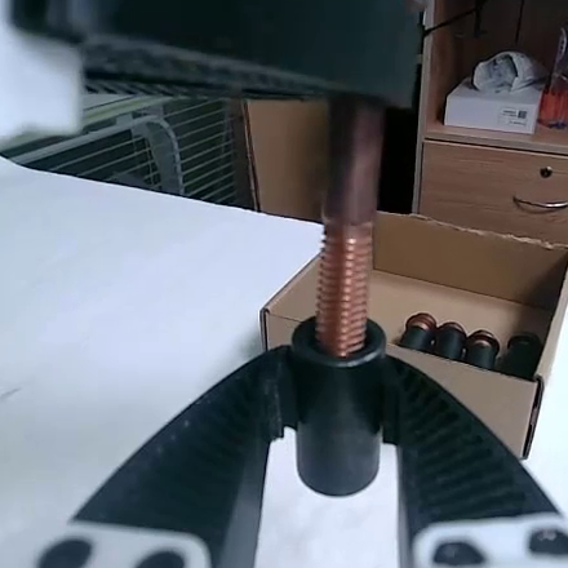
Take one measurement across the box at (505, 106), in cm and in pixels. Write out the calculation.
Real size ≈ 18.7 cm
Edges: (447, 101), (538, 109)
Apparent size = √((538 - 447)² + (109 - 101)²) = 91 px
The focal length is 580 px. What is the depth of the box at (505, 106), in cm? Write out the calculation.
Distance = focal length × real size / apparent size = 580 × 18.7 / 91 = 119.2 cm
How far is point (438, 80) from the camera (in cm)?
124.0
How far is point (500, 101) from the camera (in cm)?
118.2
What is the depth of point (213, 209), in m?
0.577
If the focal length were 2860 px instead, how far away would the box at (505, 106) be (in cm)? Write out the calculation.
Distance = focal length × real size / apparent size = 2860 × 18.7 / 91 = 587.7 cm
